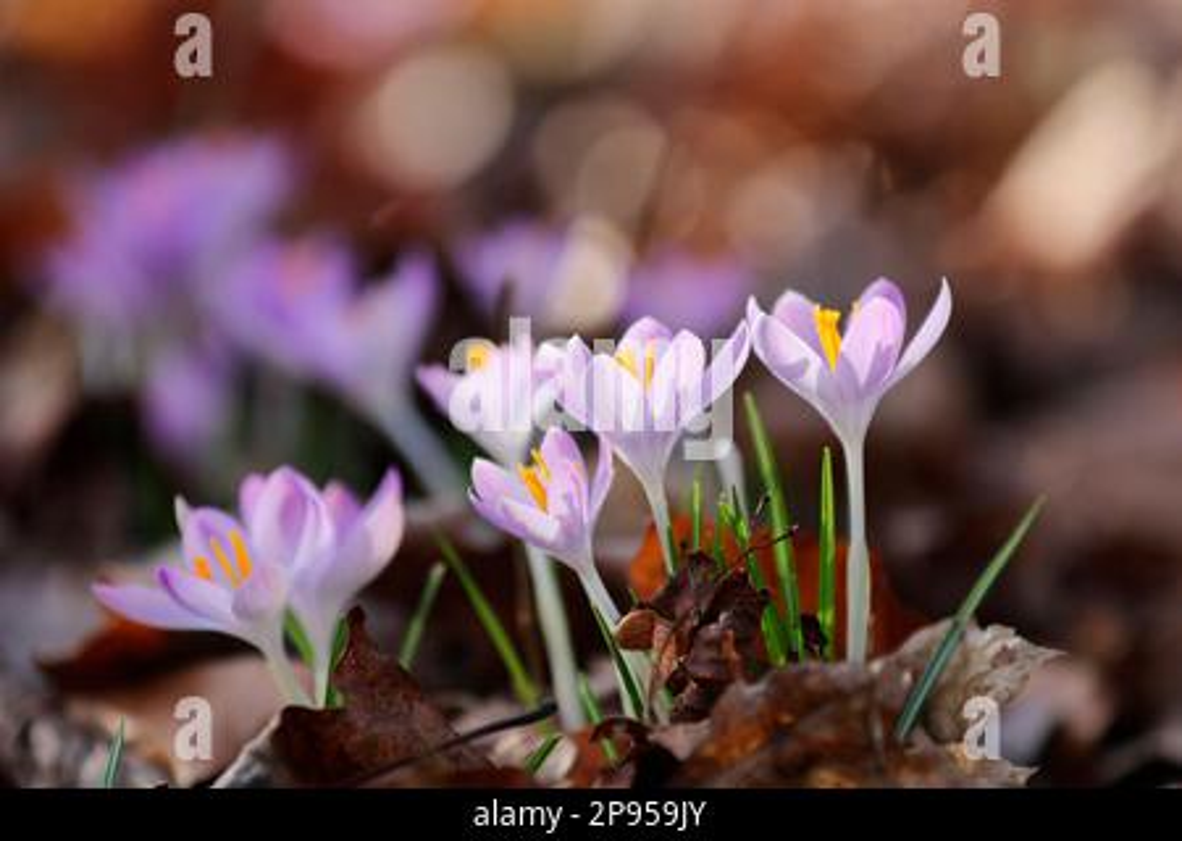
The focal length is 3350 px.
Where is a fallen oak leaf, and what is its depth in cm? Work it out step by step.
Location: (847, 726)
Endpoints: (642, 768), (1036, 663)
Apparent size = √((1036 - 642)² + (768 - 663)²) = 408 px
Physical size ≈ 7.7 cm
Depth = focal length · physical size / apparent size = 3350 · 7.7 / 408 = 63.2 cm
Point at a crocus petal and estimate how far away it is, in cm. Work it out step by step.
Location: (151, 608)
Endpoints: (93, 587), (216, 626)
Apparent size = √((216 - 93)² + (626 - 587)²) = 129 px
Physical size ≈ 2.6 cm
Depth = focal length · physical size / apparent size = 3350 · 2.6 / 129 = 67.5 cm
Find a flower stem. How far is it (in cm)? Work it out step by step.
Location: (857, 555)
Endpoints: (854, 440), (857, 660)
Apparent size = √((857 - 854)² + (660 - 440)²) = 220 px
Physical size ≈ 4.4 cm
Depth = focal length · physical size / apparent size = 3350 · 4.4 / 220 = 67.0 cm
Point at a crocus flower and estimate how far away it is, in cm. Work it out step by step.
Location: (508, 437)
Endpoints: (481, 342), (576, 726)
Apparent size = √((576 - 481)² + (726 - 342)²) = 396 px
Physical size ≈ 8.4 cm
Depth = focal length · physical size / apparent size = 3350 · 8.4 / 396 = 71.1 cm
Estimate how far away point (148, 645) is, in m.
0.903
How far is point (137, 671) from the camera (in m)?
0.902
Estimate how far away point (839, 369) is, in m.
0.647
